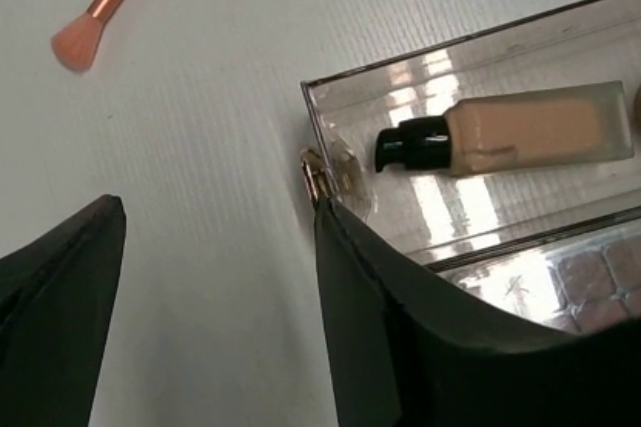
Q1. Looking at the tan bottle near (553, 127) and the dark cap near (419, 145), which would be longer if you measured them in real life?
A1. The tan bottle.

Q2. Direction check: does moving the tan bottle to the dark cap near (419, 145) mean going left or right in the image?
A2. Left.

